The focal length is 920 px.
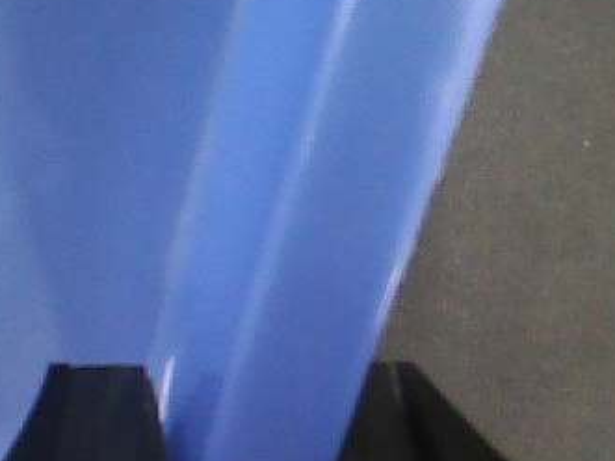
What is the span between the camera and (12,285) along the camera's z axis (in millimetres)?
142

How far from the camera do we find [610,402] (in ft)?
0.944

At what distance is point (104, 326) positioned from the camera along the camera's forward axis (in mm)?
146

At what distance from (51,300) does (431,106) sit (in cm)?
7.8

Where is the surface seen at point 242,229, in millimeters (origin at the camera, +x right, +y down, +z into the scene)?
(-9, 0, 122)

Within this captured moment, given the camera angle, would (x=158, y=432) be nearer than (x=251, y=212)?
Yes

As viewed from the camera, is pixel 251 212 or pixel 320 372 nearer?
pixel 320 372

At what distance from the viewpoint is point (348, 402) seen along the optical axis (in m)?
0.095

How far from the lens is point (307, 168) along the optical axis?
9.6 cm

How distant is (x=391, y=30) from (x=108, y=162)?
0.060 m

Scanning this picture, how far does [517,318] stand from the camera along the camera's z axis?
0.268 metres

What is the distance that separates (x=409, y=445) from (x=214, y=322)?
36 mm

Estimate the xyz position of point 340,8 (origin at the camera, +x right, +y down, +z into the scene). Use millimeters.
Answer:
(3, -23, 95)

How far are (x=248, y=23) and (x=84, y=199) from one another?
0.122ft

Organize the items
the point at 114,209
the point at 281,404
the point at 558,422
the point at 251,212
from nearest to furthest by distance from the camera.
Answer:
the point at 281,404
the point at 251,212
the point at 114,209
the point at 558,422

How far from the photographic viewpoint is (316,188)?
0.313ft

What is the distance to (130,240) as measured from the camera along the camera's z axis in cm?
14.2

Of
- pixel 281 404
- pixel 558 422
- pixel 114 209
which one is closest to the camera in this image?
pixel 281 404

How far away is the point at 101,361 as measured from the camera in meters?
0.148

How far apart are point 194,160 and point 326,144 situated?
0.046m

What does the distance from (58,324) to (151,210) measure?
2.4cm

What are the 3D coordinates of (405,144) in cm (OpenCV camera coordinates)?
(1.0, -0.9, 9.3)

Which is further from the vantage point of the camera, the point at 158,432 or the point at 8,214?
the point at 8,214
